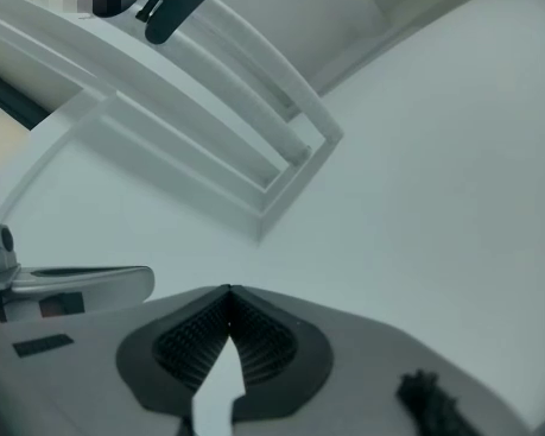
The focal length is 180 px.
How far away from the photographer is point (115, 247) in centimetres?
41.4

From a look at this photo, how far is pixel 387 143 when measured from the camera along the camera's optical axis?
2.003ft

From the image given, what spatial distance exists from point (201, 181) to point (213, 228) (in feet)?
0.72

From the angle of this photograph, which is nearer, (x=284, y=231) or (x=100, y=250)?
(x=100, y=250)

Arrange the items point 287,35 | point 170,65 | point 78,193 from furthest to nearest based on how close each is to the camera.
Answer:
1. point 287,35
2. point 170,65
3. point 78,193

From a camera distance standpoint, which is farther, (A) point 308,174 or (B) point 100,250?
(A) point 308,174

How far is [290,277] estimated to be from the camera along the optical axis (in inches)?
26.11

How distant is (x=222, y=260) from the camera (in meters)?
0.70

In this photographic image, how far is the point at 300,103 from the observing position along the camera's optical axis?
66.0 cm

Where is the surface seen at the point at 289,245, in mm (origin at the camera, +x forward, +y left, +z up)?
(736, -68, -110)

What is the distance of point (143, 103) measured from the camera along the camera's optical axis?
0.59m

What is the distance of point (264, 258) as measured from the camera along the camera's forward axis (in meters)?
0.79

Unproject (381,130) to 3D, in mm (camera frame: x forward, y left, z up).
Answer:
(647, -453, 336)

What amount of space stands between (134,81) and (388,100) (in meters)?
1.15

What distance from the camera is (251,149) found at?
34.87 inches

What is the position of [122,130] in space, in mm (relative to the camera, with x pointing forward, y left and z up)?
(498, 574, 341)

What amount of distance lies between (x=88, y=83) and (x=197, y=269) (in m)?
0.88

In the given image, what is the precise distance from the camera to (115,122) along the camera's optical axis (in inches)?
18.83

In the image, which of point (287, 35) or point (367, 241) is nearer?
point (367, 241)

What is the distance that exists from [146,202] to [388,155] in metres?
0.88

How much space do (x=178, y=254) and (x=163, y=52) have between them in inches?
31.27

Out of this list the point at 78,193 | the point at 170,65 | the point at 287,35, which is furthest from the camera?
the point at 287,35

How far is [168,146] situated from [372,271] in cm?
86.4
